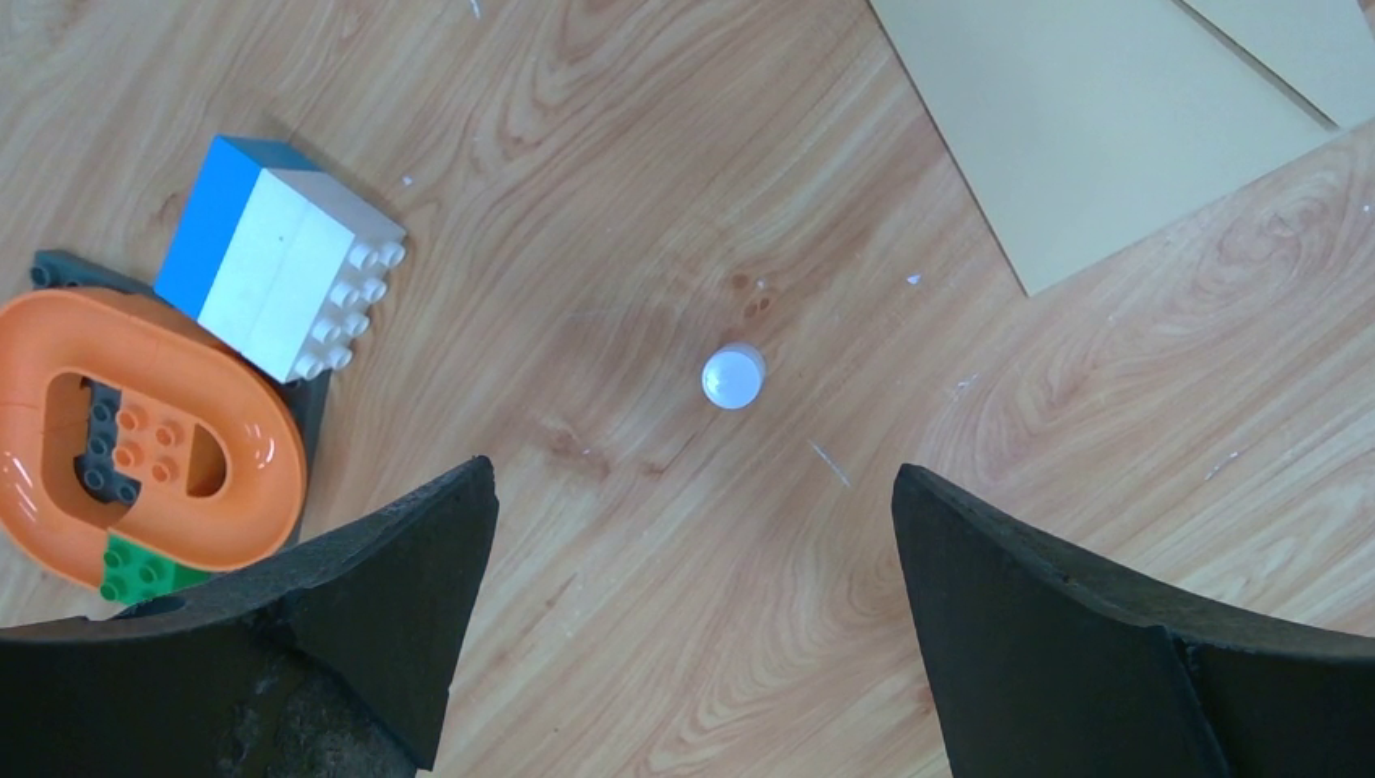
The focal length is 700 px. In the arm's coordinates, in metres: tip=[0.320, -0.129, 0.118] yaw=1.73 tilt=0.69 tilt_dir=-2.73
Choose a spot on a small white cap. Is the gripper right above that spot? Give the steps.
Small white cap: at (732, 373)
Going straight down, the gripper lands at: (747, 392)
Gap right in the picture ≈ -0.005 m
Gap up in the picture ≈ 0.006 m
Picture right, in the arm's axes = (cos(yaw), sin(yaw)) = (cos(1.73), sin(1.73)) = (-0.159, 0.987)
Picture up, in the arm's axes = (-sin(yaw), cos(yaw)) = (-0.987, -0.159)
Move = gap right · picture right + gap up · picture up = -0.005 · (-0.159, 0.987) + 0.006 · (-0.987, -0.159) = (-0.005, -0.006) m
Target = tip + move = (0.320, -0.129) + (-0.005, -0.006) = (0.315, -0.135) m
Length of the move = √((-0.005)² + (-0.006)²) = 0.008 m
Lined up (within 0.02 m)? 0.008 < 0.02, so yes
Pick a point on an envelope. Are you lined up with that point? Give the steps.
Envelope: at (1119, 106)
Going straight down, the gripper lands at: (747, 392)
Gap right in the picture ≈ 0.108 m
Gap up in the picture ≈ 0.091 m
Picture right, in the arm's axes = (cos(yaw), sin(yaw)) = (cos(1.73), sin(1.73)) = (-0.159, 0.987)
Picture up, in the arm's axes = (-sin(yaw), cos(yaw)) = (-0.987, -0.159)
Move = gap right · picture right + gap up · picture up = 0.108 · (-0.159, 0.987) + 0.091 · (-0.987, -0.159) = (-0.107, 0.092) m
Target = tip + move = (0.320, -0.129) + (-0.107, 0.092) = (0.213, -0.037) m
Length of the move = √((-0.107)² + 0.092²) = 0.141 m
Lined up (within 0.02 m)? 0.141 ≥ 0.02, so no
